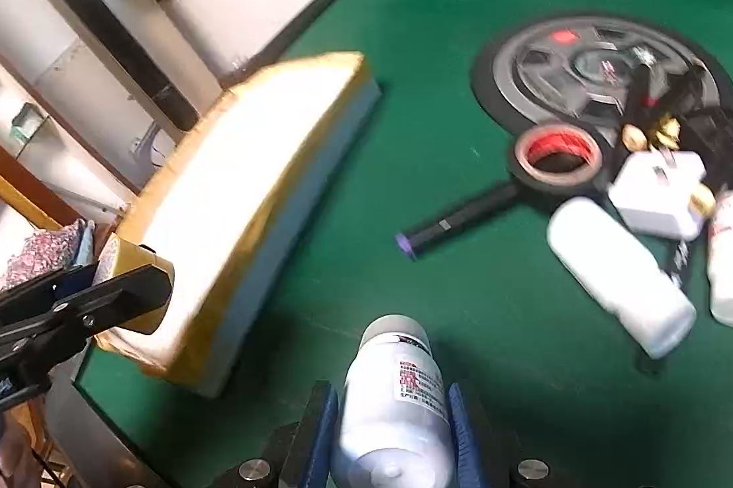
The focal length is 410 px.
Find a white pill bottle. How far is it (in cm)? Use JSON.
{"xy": [395, 426], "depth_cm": 9.4}
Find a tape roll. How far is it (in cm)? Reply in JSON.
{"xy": [560, 153], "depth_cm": 19.3}
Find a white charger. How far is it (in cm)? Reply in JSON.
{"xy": [657, 188], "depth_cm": 15.5}
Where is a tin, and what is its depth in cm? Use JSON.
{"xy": [139, 256], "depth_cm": 16.8}
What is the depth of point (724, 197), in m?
0.15
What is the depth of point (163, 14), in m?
1.27
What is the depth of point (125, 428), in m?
0.24
